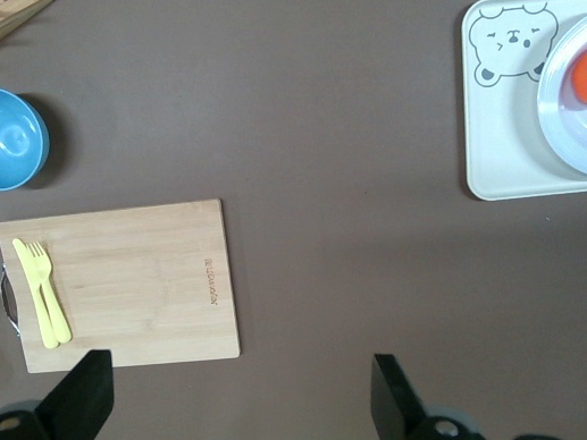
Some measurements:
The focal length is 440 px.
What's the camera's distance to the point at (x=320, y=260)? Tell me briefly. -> The range from the camera to the point at (x=320, y=260) is 0.64 metres.
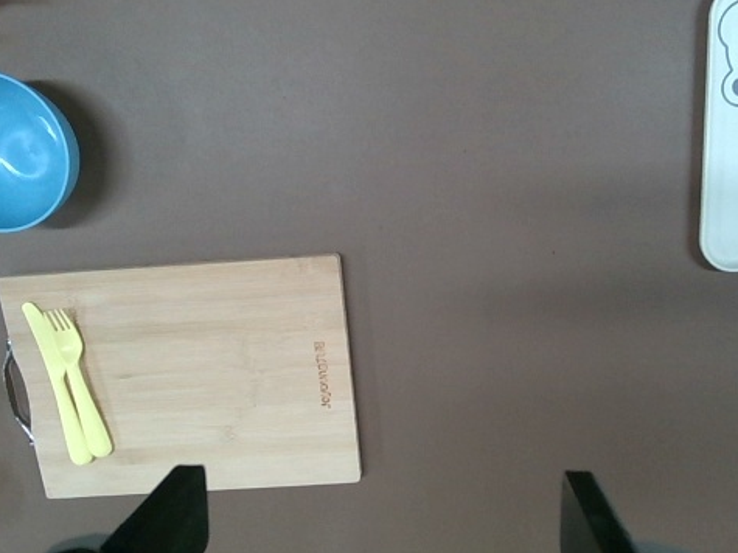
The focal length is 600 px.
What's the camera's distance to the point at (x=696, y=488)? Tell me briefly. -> The range from the camera to the point at (x=696, y=488) is 0.61 metres.
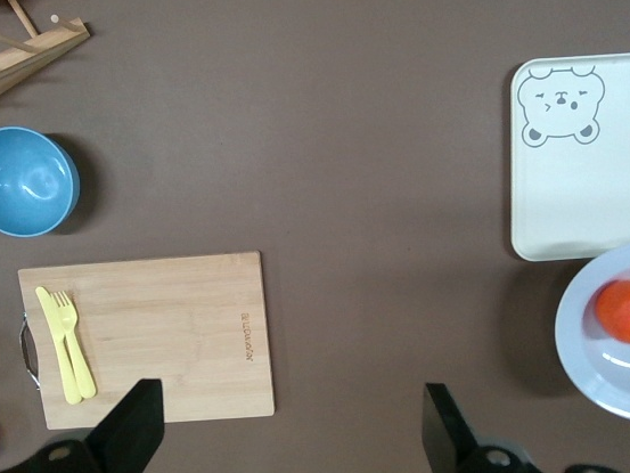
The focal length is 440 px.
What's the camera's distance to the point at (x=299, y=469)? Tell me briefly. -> The range from the camera to the point at (x=299, y=469) is 0.66 metres.
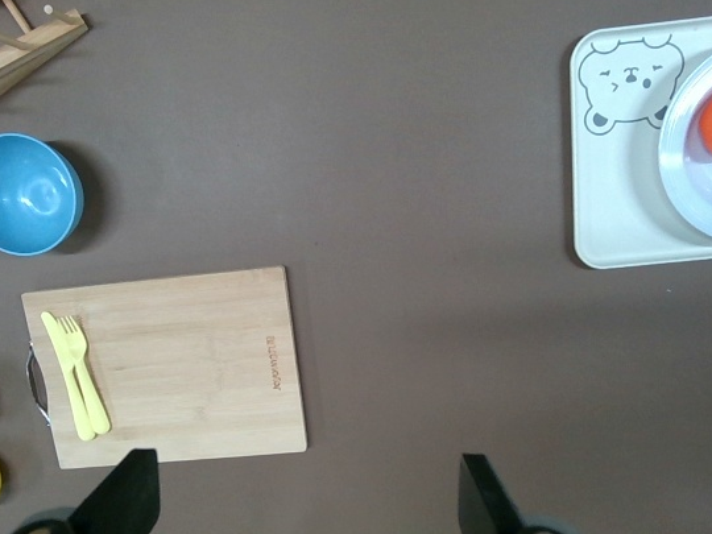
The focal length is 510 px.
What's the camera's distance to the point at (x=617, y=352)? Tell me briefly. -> The range from the camera to the point at (x=617, y=352) is 0.63 metres.
